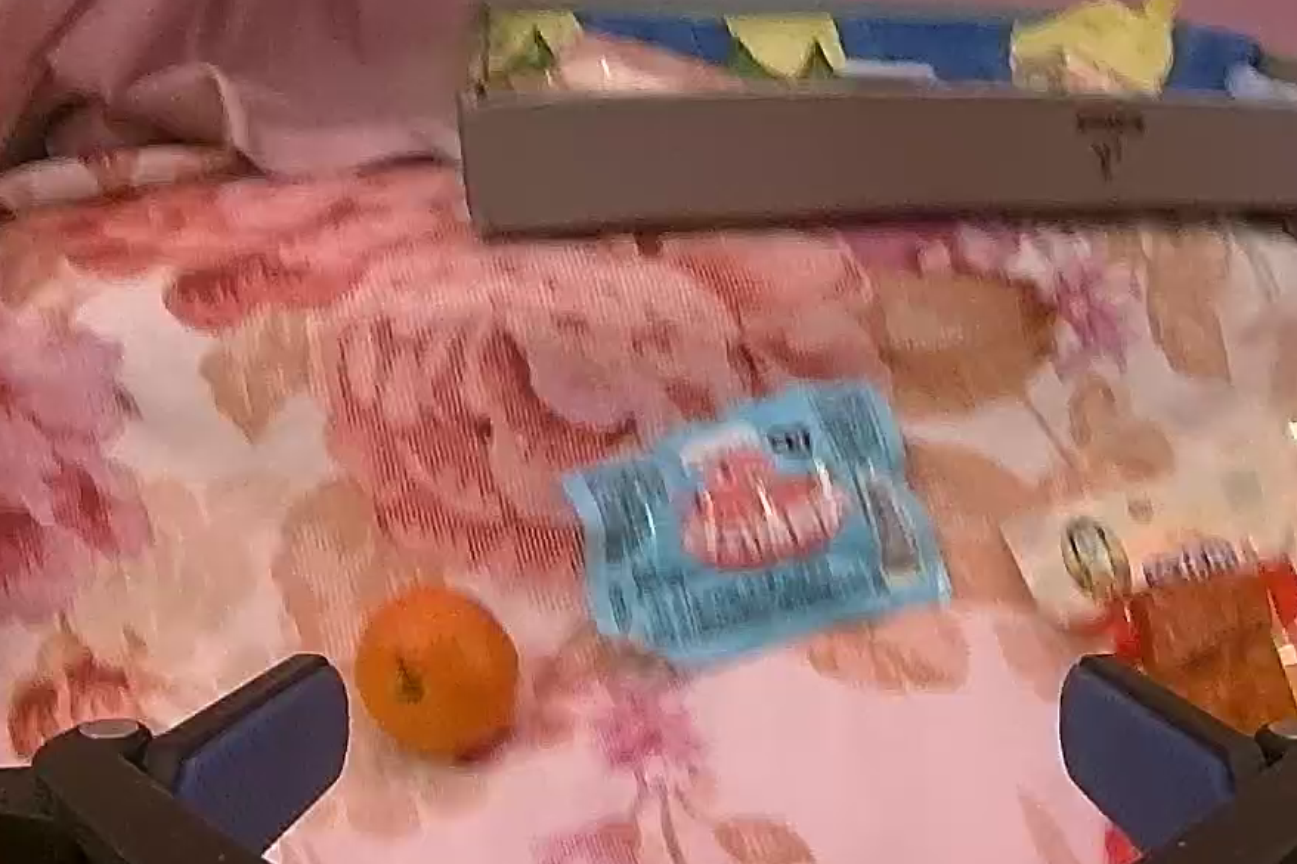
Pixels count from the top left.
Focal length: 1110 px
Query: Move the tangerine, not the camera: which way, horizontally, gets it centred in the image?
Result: Right.
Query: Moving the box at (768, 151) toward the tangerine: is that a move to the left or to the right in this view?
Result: Left.
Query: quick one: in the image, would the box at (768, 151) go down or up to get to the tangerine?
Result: Down.
